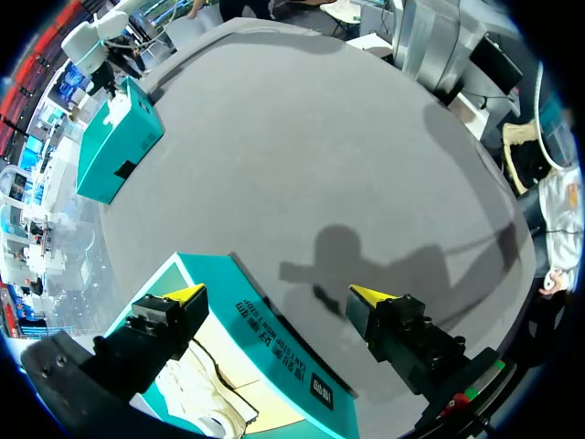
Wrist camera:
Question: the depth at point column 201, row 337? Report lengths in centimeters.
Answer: Maybe 29.4 cm.

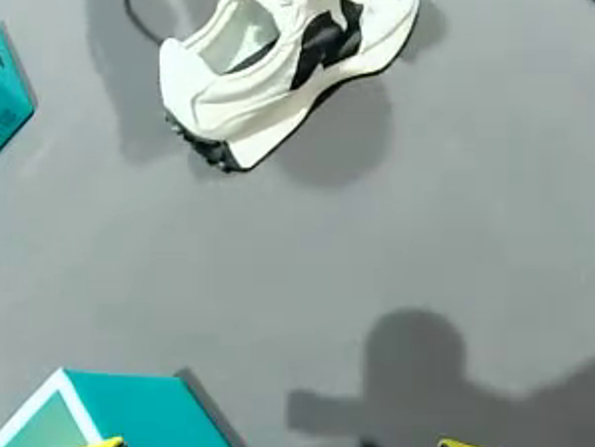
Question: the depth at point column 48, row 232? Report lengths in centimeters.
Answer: Maybe 38.5 cm.

